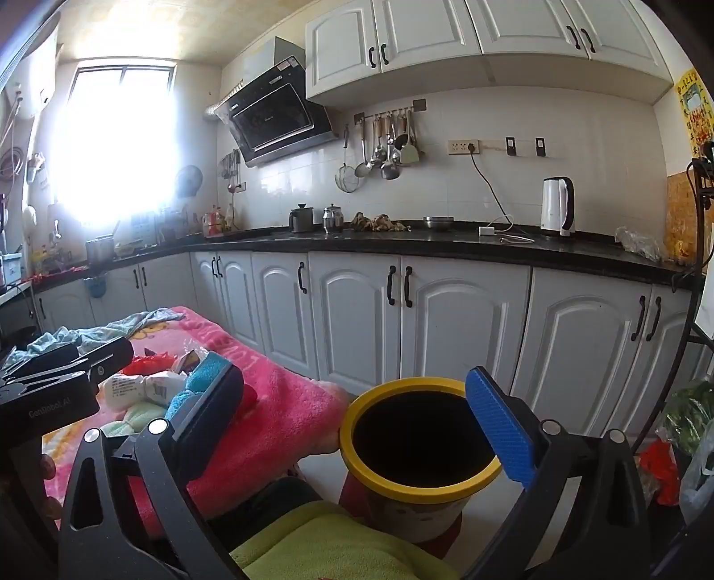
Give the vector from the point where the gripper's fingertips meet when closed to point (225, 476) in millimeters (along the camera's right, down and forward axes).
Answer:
(-149, 172, 105)

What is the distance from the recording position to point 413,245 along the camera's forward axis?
78.1cm

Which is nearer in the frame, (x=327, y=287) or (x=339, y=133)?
(x=327, y=287)

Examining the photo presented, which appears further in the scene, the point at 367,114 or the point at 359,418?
the point at 367,114

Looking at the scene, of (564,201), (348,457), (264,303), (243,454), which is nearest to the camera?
(243,454)

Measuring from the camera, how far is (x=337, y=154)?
1.49 m

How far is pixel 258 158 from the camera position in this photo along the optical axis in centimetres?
177.4

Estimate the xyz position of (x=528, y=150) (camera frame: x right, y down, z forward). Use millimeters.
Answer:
(777, -640, 921)

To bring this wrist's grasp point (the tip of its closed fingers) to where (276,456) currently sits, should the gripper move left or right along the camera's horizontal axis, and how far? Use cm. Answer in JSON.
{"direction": "left", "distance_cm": 9.8}

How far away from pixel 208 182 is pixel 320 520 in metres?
2.75

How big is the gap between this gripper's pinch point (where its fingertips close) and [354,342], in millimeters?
912

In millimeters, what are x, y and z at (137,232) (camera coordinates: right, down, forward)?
(-1823, -510, 1720)

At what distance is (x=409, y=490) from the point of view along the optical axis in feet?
0.87

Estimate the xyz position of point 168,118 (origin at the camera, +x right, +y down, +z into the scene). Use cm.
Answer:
(-174.6, -164.6, 171.9)

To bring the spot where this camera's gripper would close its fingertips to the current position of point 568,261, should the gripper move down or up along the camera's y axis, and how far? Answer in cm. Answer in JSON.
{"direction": "up", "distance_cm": 11.6}

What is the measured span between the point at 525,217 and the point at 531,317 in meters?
0.62

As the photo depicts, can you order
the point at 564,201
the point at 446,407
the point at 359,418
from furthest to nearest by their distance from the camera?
the point at 564,201
the point at 446,407
the point at 359,418

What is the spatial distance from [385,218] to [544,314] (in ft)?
2.83

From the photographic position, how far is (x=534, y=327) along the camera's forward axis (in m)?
0.64

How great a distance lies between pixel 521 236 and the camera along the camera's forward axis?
85.6 cm

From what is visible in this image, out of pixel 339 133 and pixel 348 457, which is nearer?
pixel 348 457

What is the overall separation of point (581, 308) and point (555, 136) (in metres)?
0.84

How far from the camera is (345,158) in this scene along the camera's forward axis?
1.47 metres

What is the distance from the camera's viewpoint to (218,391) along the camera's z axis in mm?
88

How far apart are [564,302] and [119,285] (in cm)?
221.2

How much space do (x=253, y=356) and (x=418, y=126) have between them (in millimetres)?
1302

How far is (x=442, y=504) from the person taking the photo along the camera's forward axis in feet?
0.92
